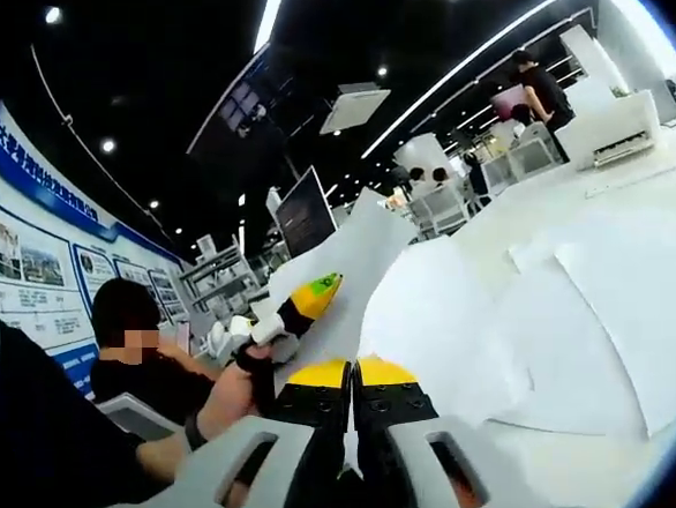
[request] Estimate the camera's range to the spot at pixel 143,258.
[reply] ~2640 millimeters
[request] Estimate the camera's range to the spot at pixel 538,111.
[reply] ~1182 millimeters
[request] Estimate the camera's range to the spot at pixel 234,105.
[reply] ~683 millimeters
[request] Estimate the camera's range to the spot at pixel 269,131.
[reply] ~703 millimeters
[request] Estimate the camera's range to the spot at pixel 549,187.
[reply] ~507 millimeters
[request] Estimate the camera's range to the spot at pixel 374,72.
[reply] ~2712 millimeters
